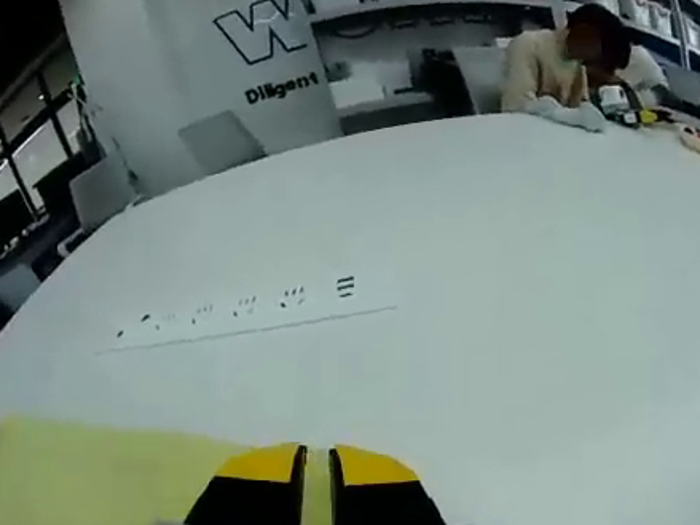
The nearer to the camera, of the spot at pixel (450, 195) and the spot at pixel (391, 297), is the spot at pixel (391, 297).
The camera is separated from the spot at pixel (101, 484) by thirteen centimetres.
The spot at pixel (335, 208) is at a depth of forty centimetres.
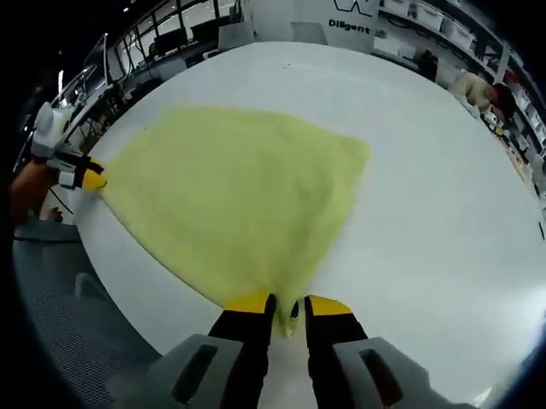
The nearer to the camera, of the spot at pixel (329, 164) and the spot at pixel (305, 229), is the spot at pixel (305, 229).
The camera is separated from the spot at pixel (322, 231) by fourteen centimetres.
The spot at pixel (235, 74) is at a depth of thirty-four centimetres.
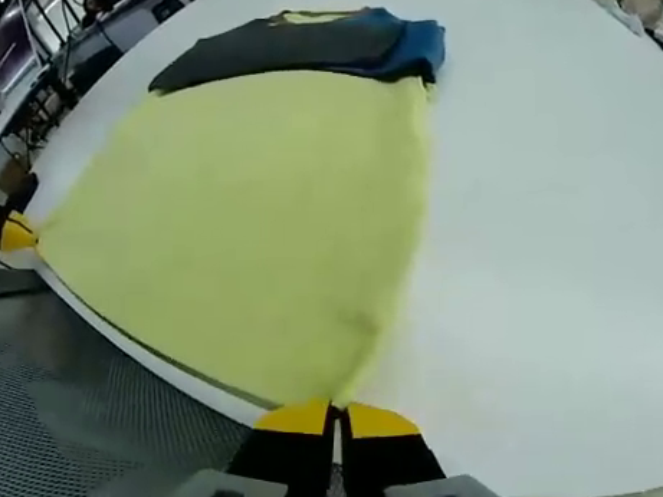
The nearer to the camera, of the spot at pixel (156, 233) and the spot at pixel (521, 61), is the spot at pixel (156, 233).
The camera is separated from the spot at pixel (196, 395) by fifteen centimetres.
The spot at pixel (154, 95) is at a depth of thirty-one centimetres.
